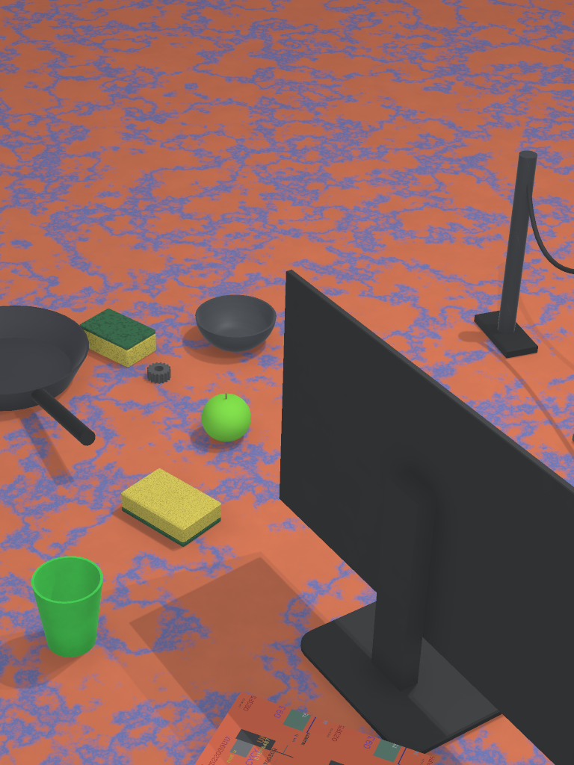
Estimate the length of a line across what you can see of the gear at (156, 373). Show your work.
Actual size ≈ 3.4 cm
Endpoints: (147, 373), (170, 373)
Size in pixels = 170 - 147 = 23 px
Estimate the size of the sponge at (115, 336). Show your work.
Actual size ≈ 11.1 cm
Endpoints: (84, 322), (151, 353)
Size in pixels = sqrt((151 - 84)^2 + (353 - 322)^2) = 74 px
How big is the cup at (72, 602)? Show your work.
Actual size ≈ 11.5 cm
Endpoints: (61, 557), (86, 652)
Size in pixels = sqrt((86 - 61)^2 + (652 - 557)^2) = 98 px
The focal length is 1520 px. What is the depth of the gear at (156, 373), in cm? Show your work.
Distance = focal length * actual size / size in pixels = 1520 * 3.4 / 23 = 224.7 cm
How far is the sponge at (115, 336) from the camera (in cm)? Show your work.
Distance = focal length * actual size / size in pixels = 1520 * 11.1 / 74 = 228.0 cm
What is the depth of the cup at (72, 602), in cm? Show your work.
Distance = focal length * actual size / size in pixels = 1520 * 11.5 / 98 = 178.4 cm
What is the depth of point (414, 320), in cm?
239.7
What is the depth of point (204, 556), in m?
1.916
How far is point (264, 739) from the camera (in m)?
1.635
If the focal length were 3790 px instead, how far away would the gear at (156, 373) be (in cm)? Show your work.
Distance = focal length * actual size / size in pixels = 3790 * 3.4 / 23 = 560.3 cm
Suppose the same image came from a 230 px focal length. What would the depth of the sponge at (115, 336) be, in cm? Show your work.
Distance = focal length * actual size / size in pixels = 230 * 11.1 / 74 = 34.5 cm
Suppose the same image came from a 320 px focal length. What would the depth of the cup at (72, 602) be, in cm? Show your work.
Distance = focal length * actual size / size in pixels = 320 * 11.5 / 98 = 37.6 cm
